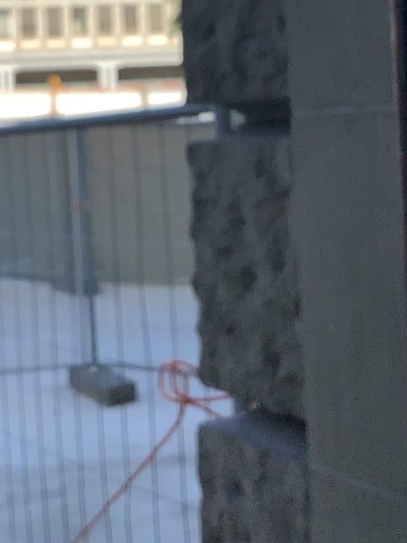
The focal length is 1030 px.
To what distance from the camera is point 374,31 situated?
1.32 m

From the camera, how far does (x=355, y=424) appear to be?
1.46m

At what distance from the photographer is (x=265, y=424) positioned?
1.74 m

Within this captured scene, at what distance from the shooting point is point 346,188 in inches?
56.0

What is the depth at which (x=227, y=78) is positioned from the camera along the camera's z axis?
67.1 inches

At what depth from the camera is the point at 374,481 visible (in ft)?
4.63

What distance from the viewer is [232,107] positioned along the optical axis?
171cm

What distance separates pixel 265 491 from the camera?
174 cm

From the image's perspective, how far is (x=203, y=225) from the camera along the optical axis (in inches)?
72.3

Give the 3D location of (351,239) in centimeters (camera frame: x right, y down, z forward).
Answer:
(20, -4, 142)
